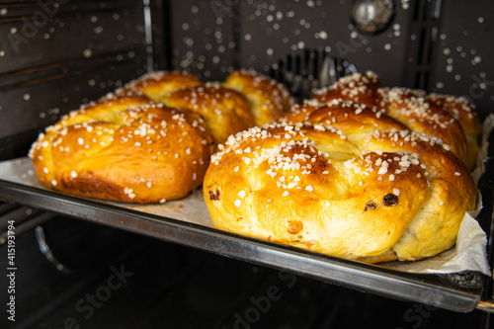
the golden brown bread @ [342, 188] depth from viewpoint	0.454m
